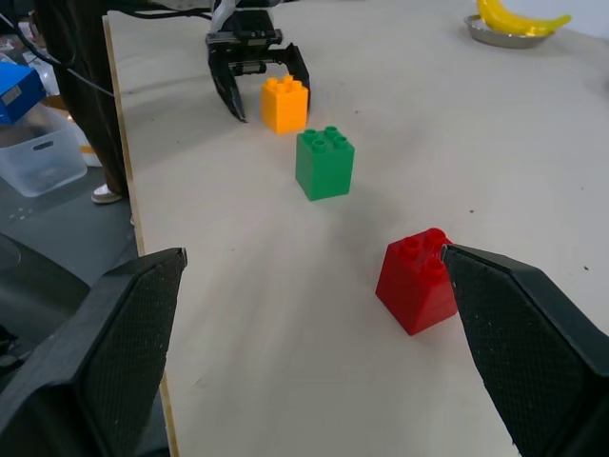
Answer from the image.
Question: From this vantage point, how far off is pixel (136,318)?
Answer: 0.072 m

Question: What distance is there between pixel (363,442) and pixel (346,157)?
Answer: 0.171 m

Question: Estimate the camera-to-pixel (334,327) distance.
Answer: 0.190 m

